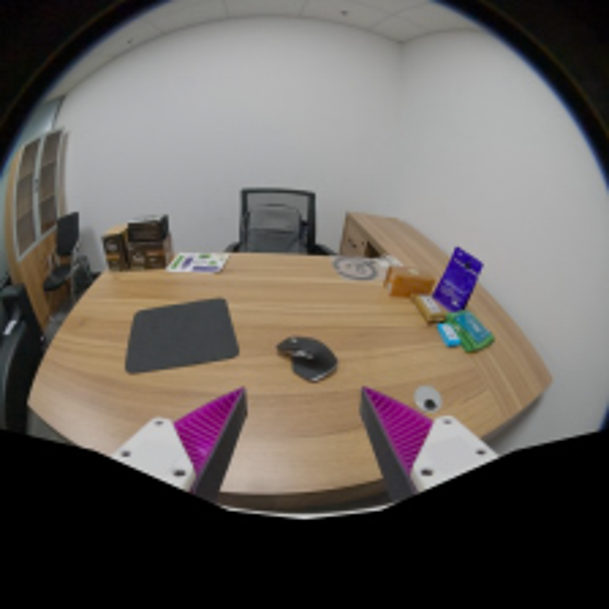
Looking through the camera, pixel (175, 188) is about 154.8 cm away.
The actual distance between pixel (175, 188) and pixel (278, 150) is close to 87.9 cm.
In this image, the depth of pixel (297, 224) is roughly 118.7 cm.
The direct distance between pixel (297, 224) and pixel (316, 428) works out to 104.0 cm.
Pixel (186, 379) lies at a distance from pixel (159, 455) of about 36.8 cm.
The z-distance from the camera to pixel (278, 150) is 152.1 cm.
The photo places pixel (159, 455) at a depth of 6.6 cm.
Comparing how far pixel (316, 428) and pixel (392, 267) are from the camera, the farther is pixel (392, 267).
